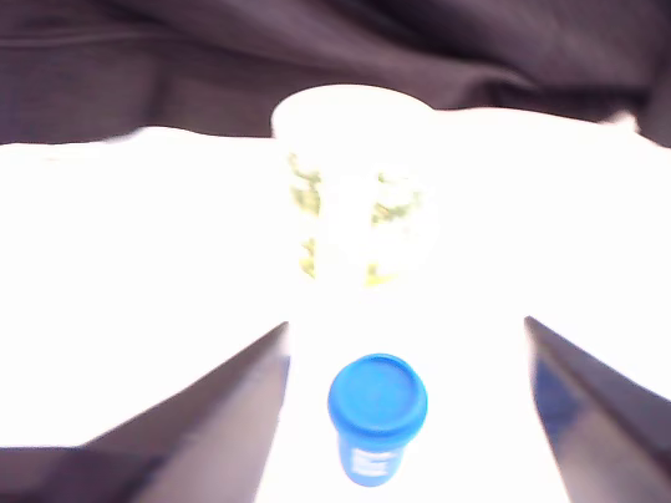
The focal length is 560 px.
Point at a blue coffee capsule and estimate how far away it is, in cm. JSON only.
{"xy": [376, 416], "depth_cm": 16.3}
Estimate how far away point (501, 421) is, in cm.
22.9
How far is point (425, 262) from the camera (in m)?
0.306
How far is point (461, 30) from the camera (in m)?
0.429
